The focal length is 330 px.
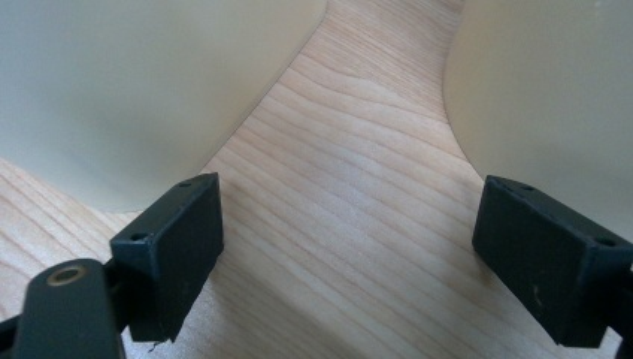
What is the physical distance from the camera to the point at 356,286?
95mm

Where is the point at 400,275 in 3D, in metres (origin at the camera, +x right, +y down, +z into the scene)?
(0.026, 0.029, 0.097)

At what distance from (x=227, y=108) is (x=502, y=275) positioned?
94mm

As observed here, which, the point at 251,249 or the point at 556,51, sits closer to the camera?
the point at 556,51

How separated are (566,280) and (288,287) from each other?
0.066 meters

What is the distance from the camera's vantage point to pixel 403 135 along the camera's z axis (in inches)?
4.73

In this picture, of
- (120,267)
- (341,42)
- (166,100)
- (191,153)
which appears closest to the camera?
(120,267)

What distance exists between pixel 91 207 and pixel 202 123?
46mm

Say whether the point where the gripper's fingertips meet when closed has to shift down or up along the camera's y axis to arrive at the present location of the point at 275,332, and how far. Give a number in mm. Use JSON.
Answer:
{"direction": "down", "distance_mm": 34}

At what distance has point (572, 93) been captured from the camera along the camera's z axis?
0.072 meters

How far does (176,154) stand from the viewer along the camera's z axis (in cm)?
9.7

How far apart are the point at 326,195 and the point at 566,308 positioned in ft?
0.222

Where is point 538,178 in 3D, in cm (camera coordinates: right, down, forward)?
(6.3, 0.0, 9.1)

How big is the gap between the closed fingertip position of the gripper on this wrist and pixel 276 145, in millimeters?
31

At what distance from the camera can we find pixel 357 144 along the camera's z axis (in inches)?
4.66

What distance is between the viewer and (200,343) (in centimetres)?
8.9

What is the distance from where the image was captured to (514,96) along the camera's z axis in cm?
8.6

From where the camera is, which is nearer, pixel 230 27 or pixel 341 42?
pixel 230 27

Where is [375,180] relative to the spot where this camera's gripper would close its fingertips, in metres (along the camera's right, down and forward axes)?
(0.012, -0.008, -0.001)

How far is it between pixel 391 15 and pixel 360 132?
0.070 m

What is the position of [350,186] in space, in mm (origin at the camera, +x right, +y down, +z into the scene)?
(12, 2, 110)

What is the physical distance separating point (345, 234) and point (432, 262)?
0.028m

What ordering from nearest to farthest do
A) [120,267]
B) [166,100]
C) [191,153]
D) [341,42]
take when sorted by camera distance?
[120,267]
[166,100]
[191,153]
[341,42]

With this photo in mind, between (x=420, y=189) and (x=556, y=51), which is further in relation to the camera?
(x=420, y=189)

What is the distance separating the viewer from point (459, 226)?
104 millimetres

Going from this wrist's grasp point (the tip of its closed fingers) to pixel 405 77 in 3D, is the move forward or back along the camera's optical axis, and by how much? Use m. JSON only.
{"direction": "forward", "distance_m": 0.021}

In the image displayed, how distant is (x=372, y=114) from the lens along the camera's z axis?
0.125 metres
